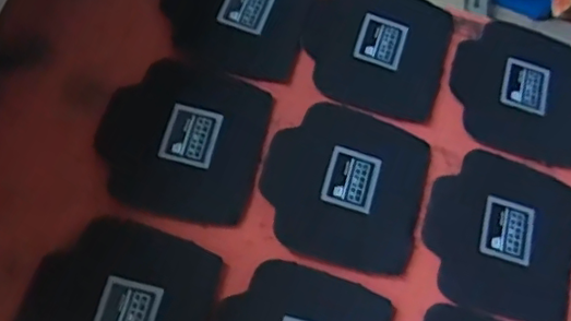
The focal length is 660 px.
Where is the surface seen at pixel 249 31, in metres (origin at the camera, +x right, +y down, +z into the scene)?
(-0.030, -0.108, 0.561)

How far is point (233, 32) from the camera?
561 mm

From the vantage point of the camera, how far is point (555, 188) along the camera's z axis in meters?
0.52

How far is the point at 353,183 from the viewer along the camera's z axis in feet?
1.65

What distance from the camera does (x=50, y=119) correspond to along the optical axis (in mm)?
492

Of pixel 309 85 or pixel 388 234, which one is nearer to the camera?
pixel 388 234

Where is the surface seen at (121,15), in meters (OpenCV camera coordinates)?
(-0.136, -0.120, 0.556)

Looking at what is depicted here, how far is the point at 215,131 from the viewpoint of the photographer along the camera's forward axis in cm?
50.8

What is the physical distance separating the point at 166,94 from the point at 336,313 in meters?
0.21

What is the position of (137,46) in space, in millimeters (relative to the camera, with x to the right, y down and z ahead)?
(-119, -91, 534)

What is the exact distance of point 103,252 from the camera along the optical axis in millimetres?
448

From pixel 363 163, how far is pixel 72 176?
21.8cm

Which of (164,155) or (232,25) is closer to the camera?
(164,155)

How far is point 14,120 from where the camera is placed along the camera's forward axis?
48.8cm

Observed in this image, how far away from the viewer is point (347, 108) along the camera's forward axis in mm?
534

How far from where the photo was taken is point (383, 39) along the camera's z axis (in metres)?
0.58

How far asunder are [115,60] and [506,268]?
343 mm

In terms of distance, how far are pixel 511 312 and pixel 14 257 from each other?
1.164 feet

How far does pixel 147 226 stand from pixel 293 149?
12.8cm

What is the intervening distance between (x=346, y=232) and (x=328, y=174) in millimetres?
48

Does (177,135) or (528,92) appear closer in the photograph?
(177,135)
